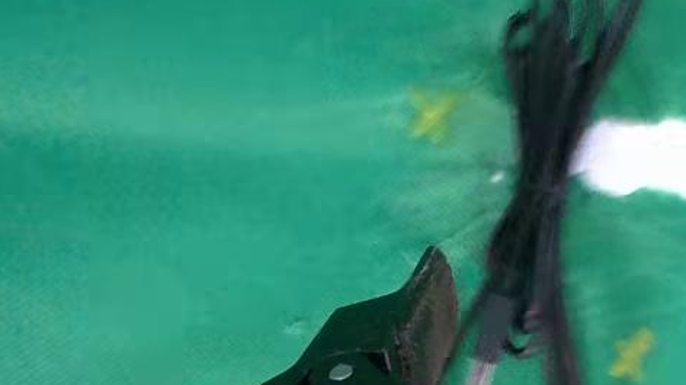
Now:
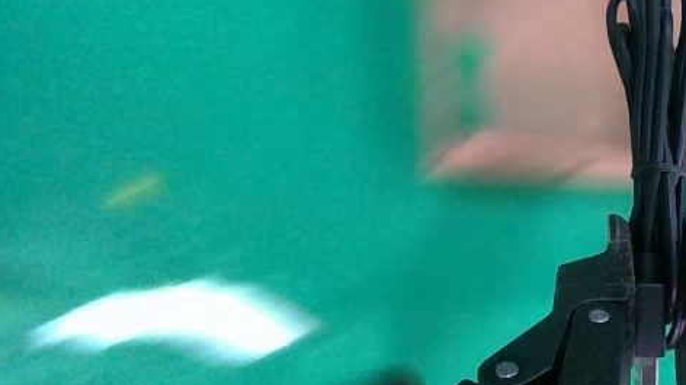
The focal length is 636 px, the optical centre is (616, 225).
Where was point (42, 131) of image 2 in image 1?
out of view
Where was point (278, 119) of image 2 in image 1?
out of view
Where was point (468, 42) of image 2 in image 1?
out of view
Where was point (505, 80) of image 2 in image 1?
out of view
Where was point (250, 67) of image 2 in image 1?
out of view
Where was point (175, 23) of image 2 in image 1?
out of view
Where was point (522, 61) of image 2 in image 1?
out of view
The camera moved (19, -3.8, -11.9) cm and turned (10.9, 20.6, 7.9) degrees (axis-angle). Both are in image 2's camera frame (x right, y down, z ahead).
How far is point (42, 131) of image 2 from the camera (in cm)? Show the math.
Match in image 1: out of view, so can't triangulate
Depth by eye ≈ 31.7 cm
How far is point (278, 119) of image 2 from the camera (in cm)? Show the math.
Match in image 1: out of view, so can't triangulate
Depth by eye ≈ 37.9 cm
